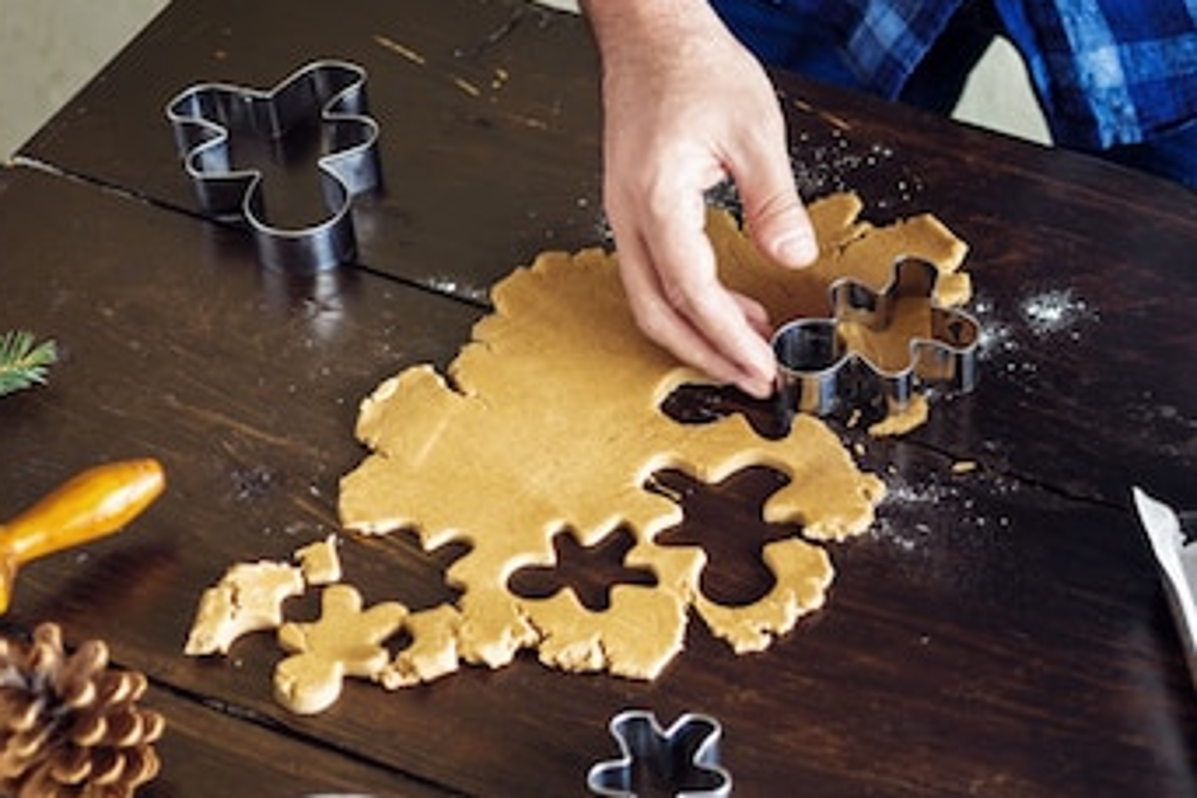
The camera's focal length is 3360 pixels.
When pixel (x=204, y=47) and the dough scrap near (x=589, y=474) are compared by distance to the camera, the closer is the dough scrap near (x=589, y=474).
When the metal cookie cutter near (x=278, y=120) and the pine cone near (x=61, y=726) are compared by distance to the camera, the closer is the pine cone.
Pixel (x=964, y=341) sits 1.5 meters from the camera.
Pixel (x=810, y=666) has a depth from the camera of 1.4 meters.
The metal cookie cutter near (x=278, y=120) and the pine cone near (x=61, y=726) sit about 0.4 meters from each other.
